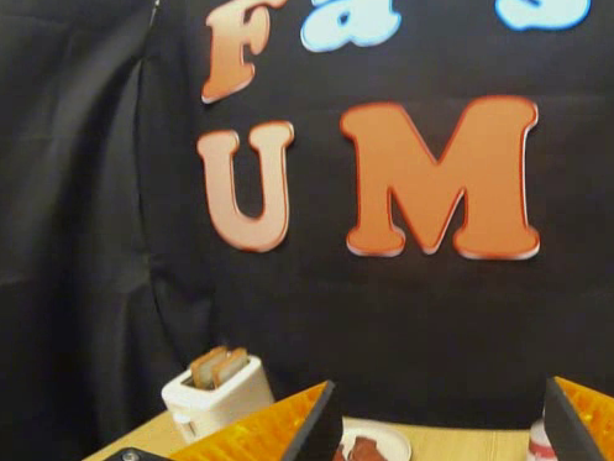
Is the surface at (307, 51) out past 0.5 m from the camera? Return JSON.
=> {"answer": true}
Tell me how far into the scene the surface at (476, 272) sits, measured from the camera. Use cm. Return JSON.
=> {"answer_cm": 63.8}
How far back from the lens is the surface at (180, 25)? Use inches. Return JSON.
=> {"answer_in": 38.7}
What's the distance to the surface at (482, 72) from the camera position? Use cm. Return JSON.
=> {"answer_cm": 58.3}
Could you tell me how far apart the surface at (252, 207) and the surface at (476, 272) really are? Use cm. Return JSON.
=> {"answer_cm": 49.8}
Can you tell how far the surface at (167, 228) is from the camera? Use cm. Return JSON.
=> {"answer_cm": 103.2}
